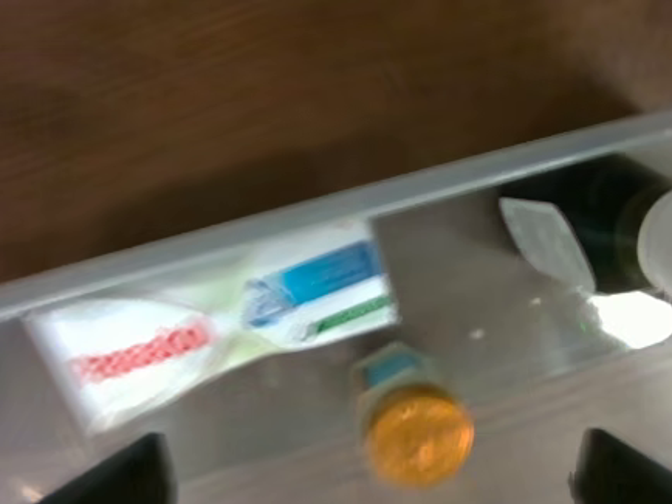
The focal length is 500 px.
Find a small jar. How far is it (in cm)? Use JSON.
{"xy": [417, 425], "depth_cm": 19.0}
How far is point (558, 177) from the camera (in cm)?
17.2
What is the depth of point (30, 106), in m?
0.194
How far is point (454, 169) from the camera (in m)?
0.224
